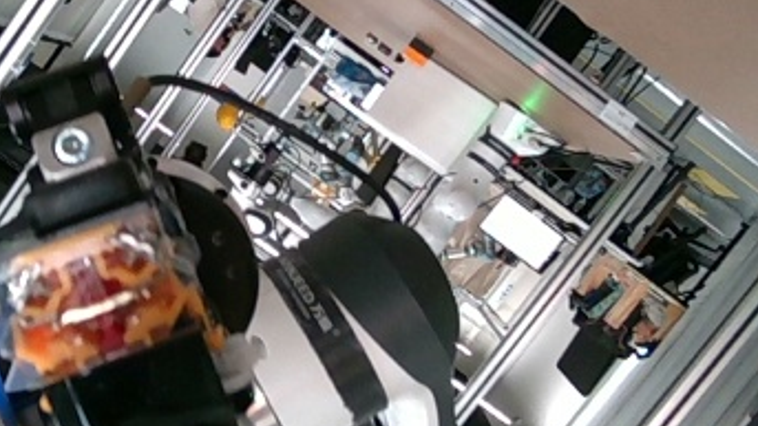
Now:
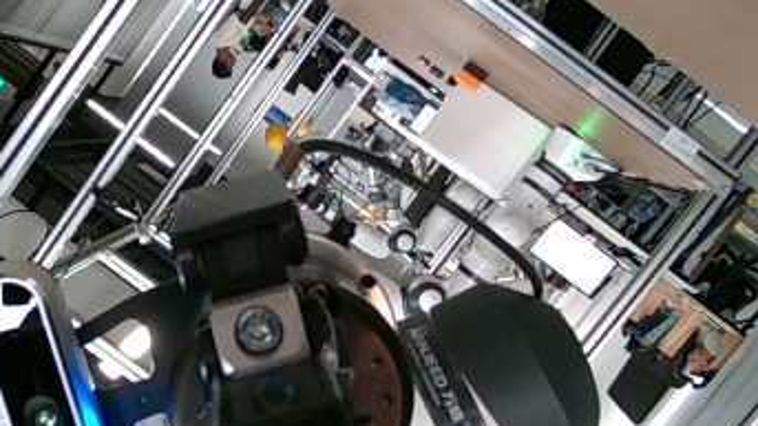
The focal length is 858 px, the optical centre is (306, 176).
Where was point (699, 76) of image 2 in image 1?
[635, 49]
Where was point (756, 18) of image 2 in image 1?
out of view
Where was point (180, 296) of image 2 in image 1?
moved
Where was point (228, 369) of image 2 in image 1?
moved
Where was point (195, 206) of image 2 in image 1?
moved
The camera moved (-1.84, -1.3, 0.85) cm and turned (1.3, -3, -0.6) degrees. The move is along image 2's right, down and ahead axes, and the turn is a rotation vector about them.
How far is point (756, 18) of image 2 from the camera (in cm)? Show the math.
Match in image 1: out of view, so can't triangulate
Depth by eye ≈ 91.2 cm
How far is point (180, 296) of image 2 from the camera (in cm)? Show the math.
Match in image 1: it moved, so can't triangulate
Depth by eye ≈ 24.9 cm
